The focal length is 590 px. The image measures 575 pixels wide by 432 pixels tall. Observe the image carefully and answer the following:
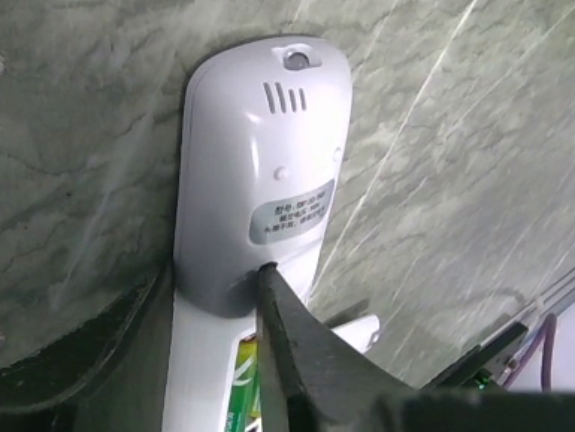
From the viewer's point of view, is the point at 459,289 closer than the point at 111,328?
No

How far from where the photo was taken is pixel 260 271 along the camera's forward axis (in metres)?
0.14

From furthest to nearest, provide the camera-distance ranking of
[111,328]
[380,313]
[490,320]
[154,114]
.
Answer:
[490,320], [380,313], [154,114], [111,328]

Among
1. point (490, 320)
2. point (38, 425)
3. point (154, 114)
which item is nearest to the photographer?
point (38, 425)

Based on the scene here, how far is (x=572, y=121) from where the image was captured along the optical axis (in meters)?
0.33

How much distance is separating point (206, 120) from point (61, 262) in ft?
0.14

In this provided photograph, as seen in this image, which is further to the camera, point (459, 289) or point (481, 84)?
point (459, 289)

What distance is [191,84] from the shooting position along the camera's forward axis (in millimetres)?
121

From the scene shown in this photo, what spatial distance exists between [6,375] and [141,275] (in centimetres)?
6.9

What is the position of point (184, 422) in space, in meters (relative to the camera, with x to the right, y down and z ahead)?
(-0.031, 0.061, 0.173)

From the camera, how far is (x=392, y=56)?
0.17m

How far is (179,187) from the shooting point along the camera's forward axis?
0.13m

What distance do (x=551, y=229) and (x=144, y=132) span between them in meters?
0.39

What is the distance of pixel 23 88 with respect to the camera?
0.10 meters

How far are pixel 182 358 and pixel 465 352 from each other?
1.108ft

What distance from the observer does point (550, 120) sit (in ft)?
1.00

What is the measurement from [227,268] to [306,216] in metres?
0.02

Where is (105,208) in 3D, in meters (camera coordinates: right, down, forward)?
(-0.040, -0.002, 0.125)

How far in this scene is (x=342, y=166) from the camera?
18.6cm

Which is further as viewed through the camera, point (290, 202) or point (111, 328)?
point (290, 202)

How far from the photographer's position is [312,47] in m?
0.13

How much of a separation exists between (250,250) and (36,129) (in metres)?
0.06

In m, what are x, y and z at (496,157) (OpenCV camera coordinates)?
(0.096, -0.027, 0.278)
